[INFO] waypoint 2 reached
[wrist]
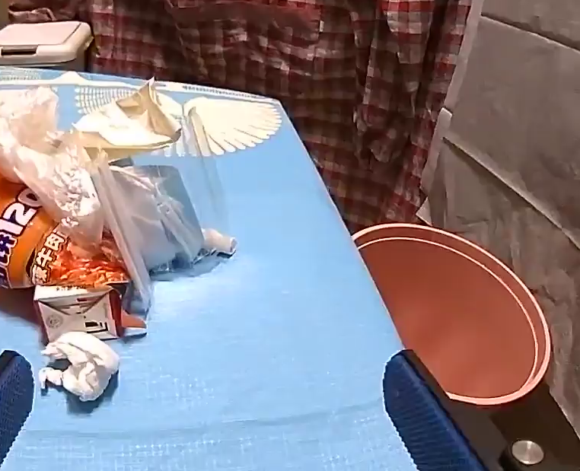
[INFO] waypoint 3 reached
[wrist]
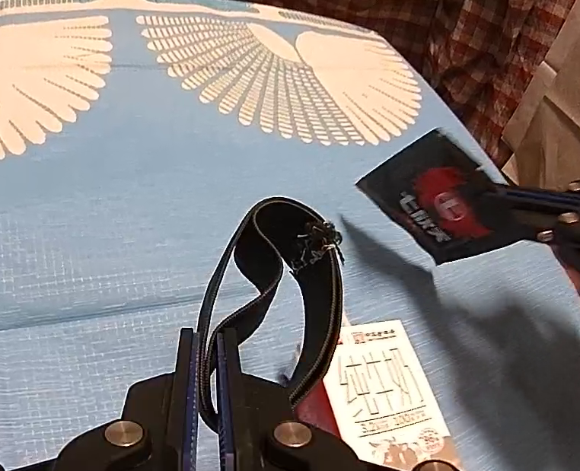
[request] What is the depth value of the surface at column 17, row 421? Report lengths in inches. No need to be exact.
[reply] 6 inches.
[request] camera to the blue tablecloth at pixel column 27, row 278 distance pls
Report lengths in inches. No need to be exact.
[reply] 8 inches.
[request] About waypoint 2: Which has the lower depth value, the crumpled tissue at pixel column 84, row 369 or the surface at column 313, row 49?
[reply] The crumpled tissue at pixel column 84, row 369.
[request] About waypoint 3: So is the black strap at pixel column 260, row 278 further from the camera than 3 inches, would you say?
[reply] Yes.
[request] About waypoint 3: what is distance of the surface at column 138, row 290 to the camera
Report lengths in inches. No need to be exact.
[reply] 8 inches.
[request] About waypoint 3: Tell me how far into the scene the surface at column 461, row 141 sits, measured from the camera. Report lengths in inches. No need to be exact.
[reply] 16 inches.
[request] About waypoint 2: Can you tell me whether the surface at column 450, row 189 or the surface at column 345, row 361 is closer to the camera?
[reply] The surface at column 345, row 361.
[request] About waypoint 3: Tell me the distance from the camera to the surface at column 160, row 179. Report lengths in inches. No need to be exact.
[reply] 10 inches.
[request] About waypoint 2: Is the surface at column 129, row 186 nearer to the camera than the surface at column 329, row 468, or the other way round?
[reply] The surface at column 329, row 468.
